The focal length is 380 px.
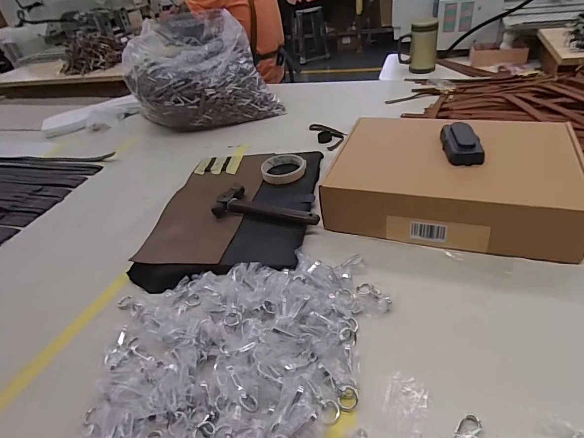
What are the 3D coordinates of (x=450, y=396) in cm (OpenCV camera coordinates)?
(16.3, 18.3, 38.8)

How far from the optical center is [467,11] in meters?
1.227

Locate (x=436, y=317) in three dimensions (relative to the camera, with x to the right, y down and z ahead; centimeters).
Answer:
(18.0, 12.2, 46.5)

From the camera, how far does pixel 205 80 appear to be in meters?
0.965

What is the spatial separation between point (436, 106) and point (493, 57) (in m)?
0.498

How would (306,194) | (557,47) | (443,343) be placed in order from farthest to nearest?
(557,47) → (306,194) → (443,343)

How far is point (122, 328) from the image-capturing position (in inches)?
19.85

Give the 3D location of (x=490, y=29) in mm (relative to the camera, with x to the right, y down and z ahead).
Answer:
(657, -626, 1219)

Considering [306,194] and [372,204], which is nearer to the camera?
[372,204]

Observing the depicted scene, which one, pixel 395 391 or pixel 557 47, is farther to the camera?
pixel 557 47

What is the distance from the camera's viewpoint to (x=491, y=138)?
60.8cm

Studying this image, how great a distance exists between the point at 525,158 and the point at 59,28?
2.090 meters

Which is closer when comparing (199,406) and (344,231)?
(199,406)

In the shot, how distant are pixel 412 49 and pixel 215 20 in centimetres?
63.8

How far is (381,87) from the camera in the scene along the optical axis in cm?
110.1

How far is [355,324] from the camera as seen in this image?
0.464 metres

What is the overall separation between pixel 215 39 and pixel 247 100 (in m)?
0.284

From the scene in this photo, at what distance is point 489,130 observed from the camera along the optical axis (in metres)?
0.637

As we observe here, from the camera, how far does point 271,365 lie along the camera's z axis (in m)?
0.417

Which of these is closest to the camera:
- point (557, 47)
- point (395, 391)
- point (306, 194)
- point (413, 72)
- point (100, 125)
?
point (395, 391)

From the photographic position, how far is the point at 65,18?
71.61 inches

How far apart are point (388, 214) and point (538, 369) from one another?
26.0cm

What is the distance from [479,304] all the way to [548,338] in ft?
0.253
